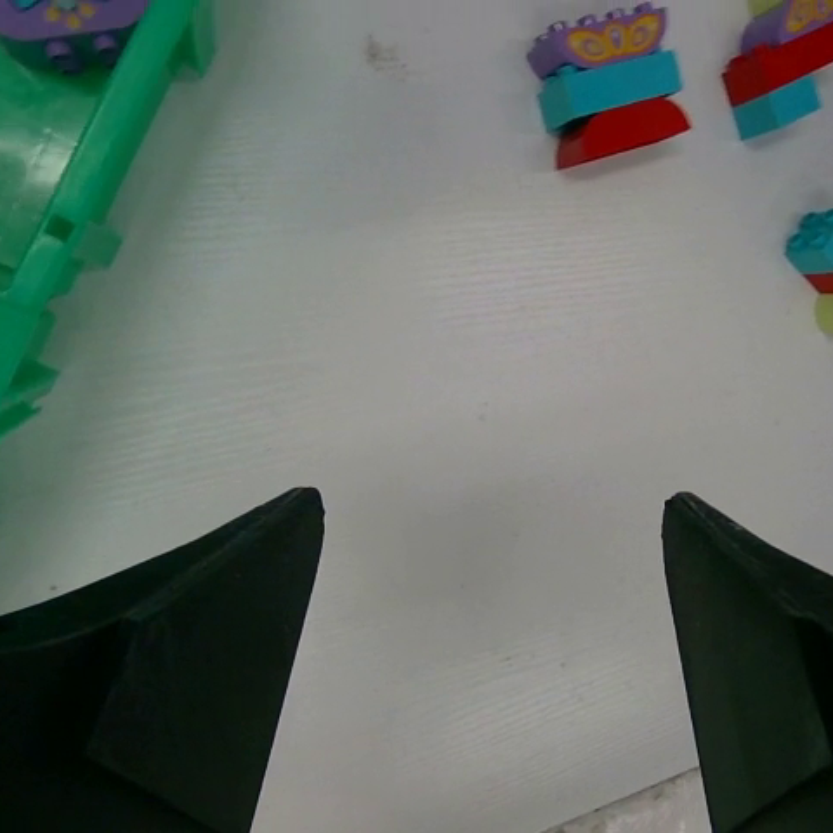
If this photo were flipped left to right, which half would the cyan-blue brick @ column 575, row 94 appear in, right or left?

left

Sweeping sideways from the photo's centre, which direction gets you to the edge without ever passing the cyan-blue brick @ column 575, row 94, left or right?

left

Pushing it away from the image centre, which direction does the green tray @ column 51, row 137 go: left or right?

left

